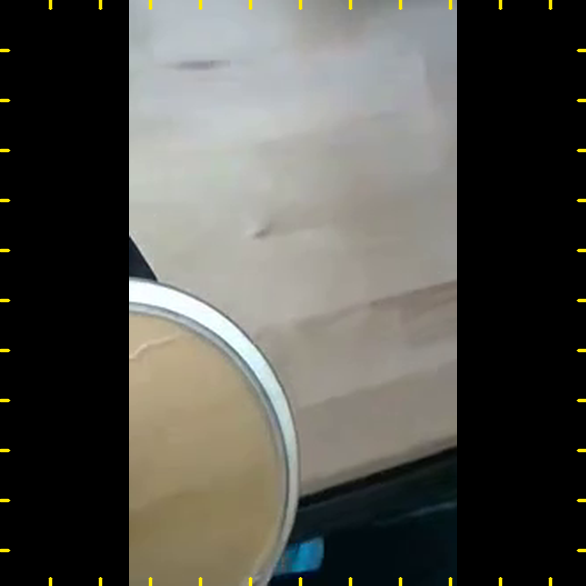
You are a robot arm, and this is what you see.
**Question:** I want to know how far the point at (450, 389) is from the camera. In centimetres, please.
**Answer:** 34.8

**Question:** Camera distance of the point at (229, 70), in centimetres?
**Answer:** 31.2

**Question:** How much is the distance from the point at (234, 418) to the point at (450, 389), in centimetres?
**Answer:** 28.4

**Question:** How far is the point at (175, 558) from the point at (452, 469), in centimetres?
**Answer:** 28.7

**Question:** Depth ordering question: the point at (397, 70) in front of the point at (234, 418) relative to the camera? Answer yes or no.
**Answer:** No

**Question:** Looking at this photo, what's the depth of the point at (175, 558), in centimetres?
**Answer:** 7.9

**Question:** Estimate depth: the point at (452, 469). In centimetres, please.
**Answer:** 33.6

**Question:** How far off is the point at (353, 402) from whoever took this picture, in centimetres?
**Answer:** 32.8

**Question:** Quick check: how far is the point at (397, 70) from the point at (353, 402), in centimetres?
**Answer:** 18.2

